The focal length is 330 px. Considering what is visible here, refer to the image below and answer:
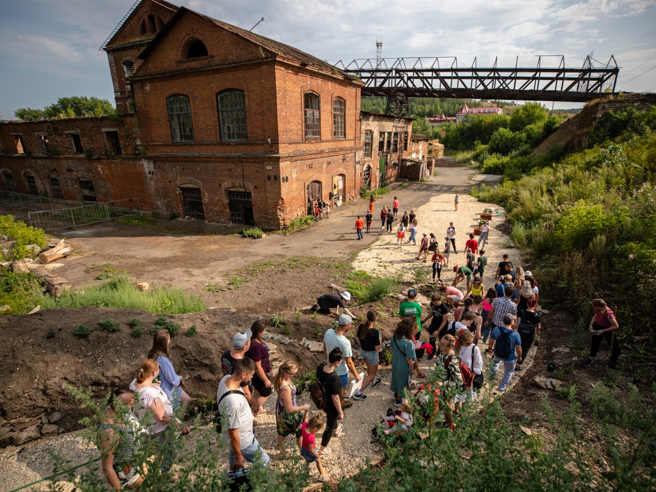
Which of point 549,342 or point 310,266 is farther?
point 310,266

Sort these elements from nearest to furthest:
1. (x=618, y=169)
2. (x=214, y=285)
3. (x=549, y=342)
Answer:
(x=549, y=342) < (x=214, y=285) < (x=618, y=169)

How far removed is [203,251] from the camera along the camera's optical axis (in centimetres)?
1422

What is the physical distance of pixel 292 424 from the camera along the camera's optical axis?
4.31 metres

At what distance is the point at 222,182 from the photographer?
55.5 ft

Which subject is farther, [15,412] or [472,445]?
[15,412]

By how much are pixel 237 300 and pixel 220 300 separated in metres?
0.52

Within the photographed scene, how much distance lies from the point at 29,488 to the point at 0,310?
18.7ft

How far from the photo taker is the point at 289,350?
6.62 metres

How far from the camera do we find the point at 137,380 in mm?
3837

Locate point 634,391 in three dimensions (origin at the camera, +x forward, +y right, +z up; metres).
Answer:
(2.90, 2.67, -1.27)

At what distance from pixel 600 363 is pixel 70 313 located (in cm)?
1039

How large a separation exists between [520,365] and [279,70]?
14.3 m

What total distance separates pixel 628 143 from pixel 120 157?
27956 millimetres

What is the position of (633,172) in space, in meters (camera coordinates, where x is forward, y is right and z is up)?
(13.28, 12.16, 2.94)

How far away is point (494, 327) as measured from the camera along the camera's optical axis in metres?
6.17

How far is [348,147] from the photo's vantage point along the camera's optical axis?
70.3ft

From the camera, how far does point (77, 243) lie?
15277mm

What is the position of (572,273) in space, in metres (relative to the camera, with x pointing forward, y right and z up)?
(8.80, 6.46, -0.72)

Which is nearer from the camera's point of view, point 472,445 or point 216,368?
point 472,445

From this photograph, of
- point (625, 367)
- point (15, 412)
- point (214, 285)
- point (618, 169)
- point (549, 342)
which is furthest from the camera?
point (618, 169)

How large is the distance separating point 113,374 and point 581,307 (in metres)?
9.90

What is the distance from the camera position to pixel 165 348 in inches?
176
